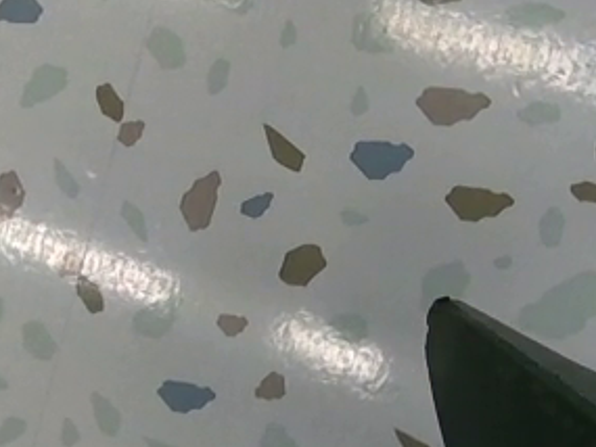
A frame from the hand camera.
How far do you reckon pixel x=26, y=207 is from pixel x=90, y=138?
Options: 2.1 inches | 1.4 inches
1.4 inches
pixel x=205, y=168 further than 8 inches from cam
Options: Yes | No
Yes
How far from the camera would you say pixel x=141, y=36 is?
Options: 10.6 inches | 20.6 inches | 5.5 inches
10.6 inches
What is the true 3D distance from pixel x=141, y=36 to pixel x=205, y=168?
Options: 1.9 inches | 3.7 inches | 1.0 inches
1.9 inches
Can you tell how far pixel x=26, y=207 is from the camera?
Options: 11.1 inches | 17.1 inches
11.1 inches
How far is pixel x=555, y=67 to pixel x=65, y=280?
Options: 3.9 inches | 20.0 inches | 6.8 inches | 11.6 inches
6.8 inches
